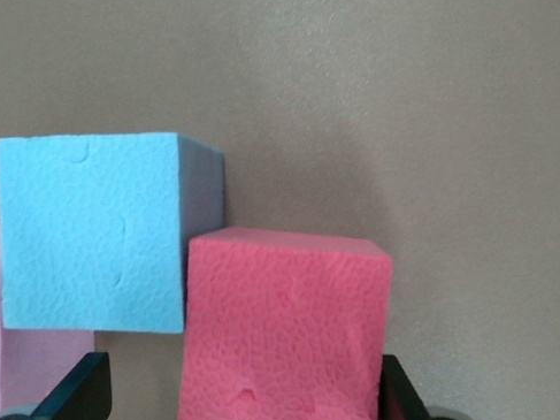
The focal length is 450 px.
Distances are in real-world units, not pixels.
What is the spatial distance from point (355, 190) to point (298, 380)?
0.276 ft

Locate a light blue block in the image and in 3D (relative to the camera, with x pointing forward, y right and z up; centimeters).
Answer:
(92, 231), at (13.3, -5.7, -0.7)

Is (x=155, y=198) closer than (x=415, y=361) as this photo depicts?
Yes

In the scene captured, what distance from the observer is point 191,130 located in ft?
0.63

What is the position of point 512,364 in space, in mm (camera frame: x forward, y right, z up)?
(185, 96, -64)

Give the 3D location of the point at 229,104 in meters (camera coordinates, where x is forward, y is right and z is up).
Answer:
(0.188, -0.022, 0.045)

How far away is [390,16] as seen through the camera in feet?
0.59

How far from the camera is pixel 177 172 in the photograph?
130 mm

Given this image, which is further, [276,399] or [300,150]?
[300,150]

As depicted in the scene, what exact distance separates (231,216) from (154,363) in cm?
7.5

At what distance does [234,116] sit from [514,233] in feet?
0.41

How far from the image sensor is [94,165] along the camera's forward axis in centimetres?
13.2

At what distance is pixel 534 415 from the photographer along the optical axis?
0.610ft

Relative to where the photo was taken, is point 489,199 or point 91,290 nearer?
point 91,290

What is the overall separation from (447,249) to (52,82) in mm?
185

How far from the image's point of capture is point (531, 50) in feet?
0.58

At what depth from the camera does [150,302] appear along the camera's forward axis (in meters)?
0.13

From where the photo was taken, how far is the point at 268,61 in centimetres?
18.6

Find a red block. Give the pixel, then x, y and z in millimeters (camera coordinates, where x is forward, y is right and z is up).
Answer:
(283, 337), at (131, 1, -38)
